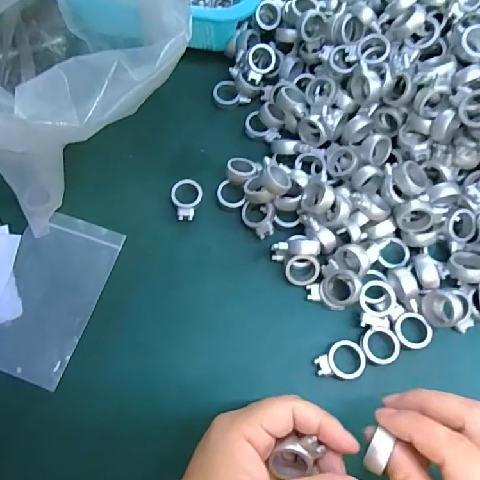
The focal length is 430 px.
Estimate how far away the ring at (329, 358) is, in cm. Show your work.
Edge pixels: (313, 361), (366, 361)
True size ≈ 3.8 cm
Apparent size = 366 - 313 = 53 px
Depth = focal length * true size / apparent size = 430 * 3.8 / 53 = 30.8 cm
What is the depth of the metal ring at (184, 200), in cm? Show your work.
Edge pixels: (186, 178), (186, 221)
True size ≈ 3.6 cm
Apparent size = 221 - 178 = 43 px
Depth = focal length * true size / apparent size = 430 * 3.6 / 43 = 36.0 cm
